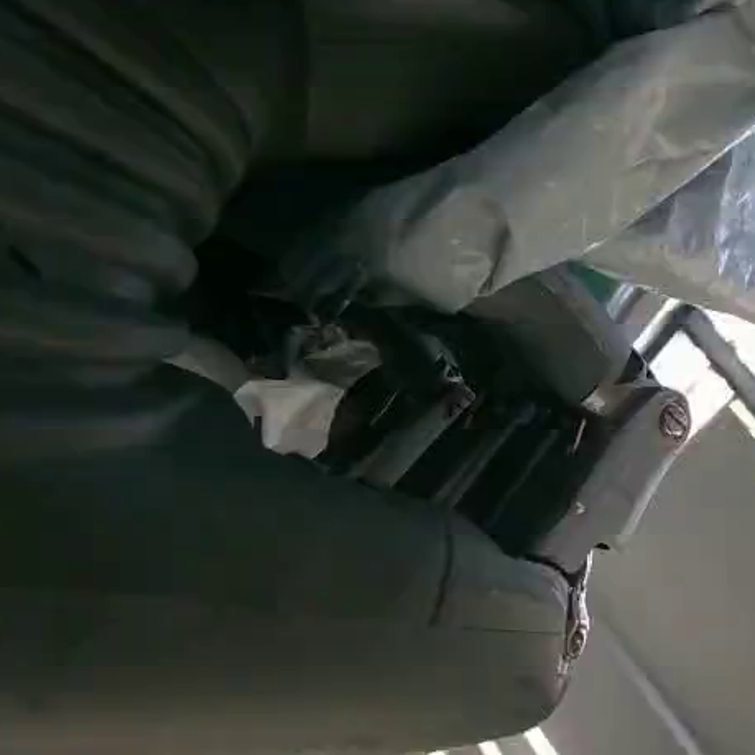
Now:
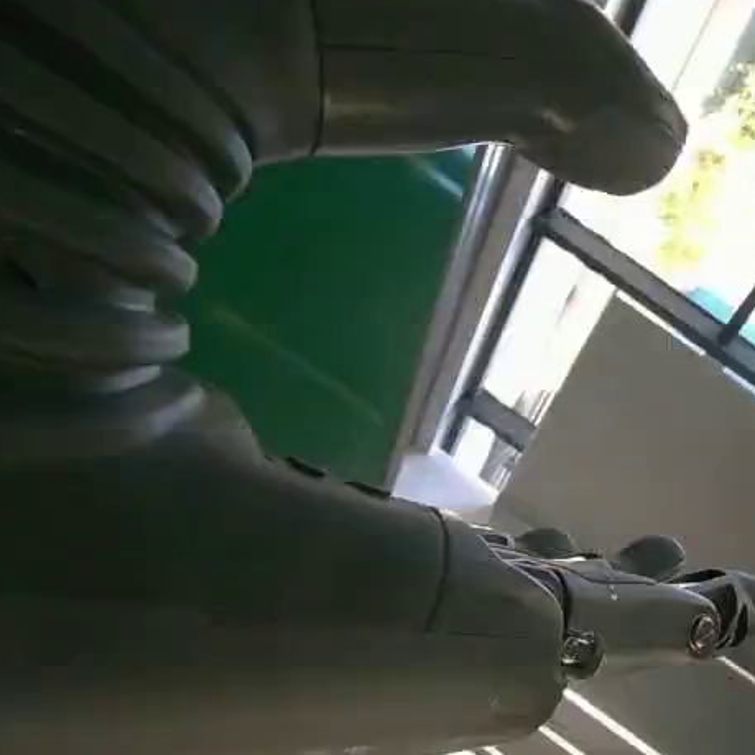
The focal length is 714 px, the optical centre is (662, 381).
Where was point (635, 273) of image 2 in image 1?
[753, 387]
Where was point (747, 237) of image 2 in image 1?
out of view
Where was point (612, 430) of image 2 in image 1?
[690, 531]
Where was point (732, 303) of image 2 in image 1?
out of view
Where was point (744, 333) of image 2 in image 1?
out of view
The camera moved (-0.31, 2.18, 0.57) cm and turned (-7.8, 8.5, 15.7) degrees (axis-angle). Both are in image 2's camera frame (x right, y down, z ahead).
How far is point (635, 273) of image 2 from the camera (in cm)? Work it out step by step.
In image 1: (753, 387)
Lens distortion: small
Without the rotation = (753, 387) rotated by (7.8, -8.5, -15.7) degrees = (633, 280)
Shift in y = 280 - 273 = 7 px, too small to triangulate
Estimated depth: about 294.2 cm
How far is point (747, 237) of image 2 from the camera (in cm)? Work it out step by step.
In image 1: out of view, so can't triangulate
Estimated depth: about 277.1 cm
